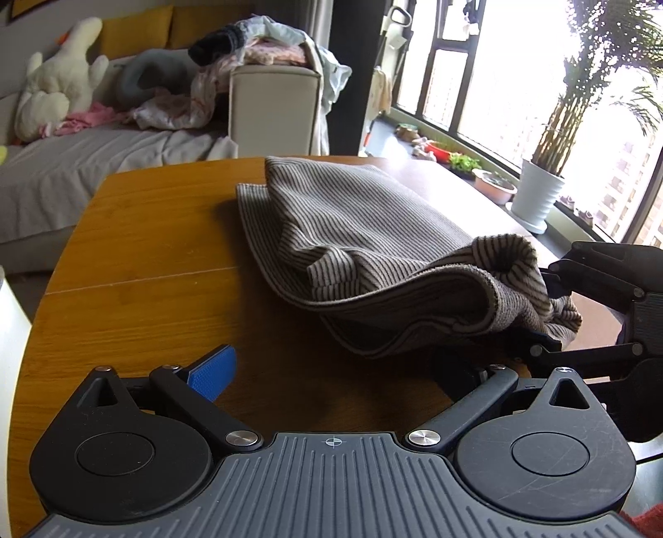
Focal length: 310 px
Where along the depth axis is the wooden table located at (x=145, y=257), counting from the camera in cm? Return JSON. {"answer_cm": 24.2}
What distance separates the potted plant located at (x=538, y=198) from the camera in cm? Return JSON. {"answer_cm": 153.5}
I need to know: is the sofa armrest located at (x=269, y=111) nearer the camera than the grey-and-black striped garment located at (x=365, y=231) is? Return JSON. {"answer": false}
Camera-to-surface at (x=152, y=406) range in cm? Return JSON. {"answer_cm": 8.1}
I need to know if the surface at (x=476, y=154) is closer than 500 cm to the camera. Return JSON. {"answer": true}
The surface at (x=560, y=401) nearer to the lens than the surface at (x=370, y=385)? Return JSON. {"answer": true}
